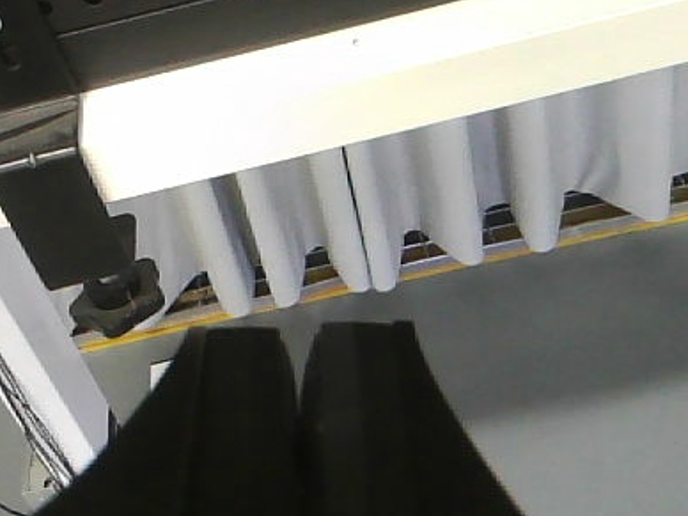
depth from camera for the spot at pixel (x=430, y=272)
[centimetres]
137.7
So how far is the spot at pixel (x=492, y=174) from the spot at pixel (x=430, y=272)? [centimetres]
18.3
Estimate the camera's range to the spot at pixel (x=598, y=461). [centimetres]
112.6
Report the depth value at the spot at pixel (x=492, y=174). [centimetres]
131.0
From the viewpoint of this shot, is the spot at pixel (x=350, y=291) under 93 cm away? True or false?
false
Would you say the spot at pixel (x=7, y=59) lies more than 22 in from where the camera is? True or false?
false
